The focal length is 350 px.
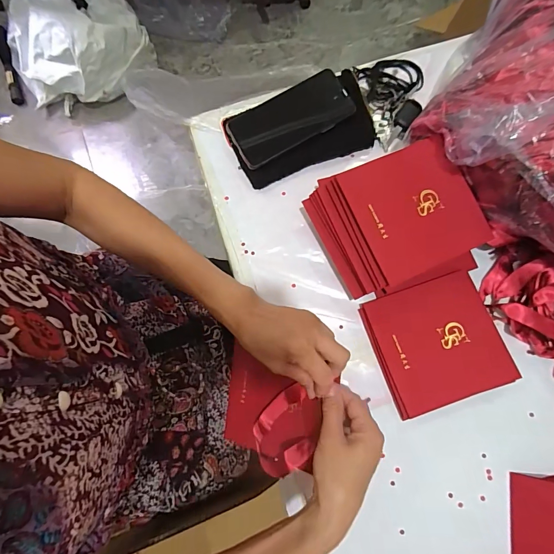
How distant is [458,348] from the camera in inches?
16.39

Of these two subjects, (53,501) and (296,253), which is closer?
(53,501)

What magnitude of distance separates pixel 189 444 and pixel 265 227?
30.0 cm

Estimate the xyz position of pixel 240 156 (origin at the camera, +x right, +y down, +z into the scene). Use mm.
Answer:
(-50, -165, 475)

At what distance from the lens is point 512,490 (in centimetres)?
40.4

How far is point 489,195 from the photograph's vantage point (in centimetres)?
40.5

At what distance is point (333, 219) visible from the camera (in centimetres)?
41.6

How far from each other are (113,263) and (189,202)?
95.3 cm

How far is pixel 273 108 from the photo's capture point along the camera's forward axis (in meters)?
0.476

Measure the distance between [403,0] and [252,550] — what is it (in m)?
1.902

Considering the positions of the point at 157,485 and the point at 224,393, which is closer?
the point at 157,485

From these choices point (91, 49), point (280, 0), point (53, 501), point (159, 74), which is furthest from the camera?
point (280, 0)

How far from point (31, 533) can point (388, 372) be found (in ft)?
1.158

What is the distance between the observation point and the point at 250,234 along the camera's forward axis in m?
0.471

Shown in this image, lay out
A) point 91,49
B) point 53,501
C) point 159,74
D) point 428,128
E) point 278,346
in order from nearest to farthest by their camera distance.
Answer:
point 53,501 → point 278,346 → point 428,128 → point 159,74 → point 91,49

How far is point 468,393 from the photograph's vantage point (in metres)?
0.413

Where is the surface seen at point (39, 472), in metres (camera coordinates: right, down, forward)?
(-0.140, 0.115, 0.204)

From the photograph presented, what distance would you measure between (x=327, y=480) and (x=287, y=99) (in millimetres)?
454

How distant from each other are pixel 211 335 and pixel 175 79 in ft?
1.380

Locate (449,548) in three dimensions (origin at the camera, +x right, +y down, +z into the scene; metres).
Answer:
(0.194, 0.306, 0.391)

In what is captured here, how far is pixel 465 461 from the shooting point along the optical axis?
0.409 meters

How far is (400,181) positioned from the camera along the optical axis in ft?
1.304

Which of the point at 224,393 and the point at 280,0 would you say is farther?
the point at 280,0
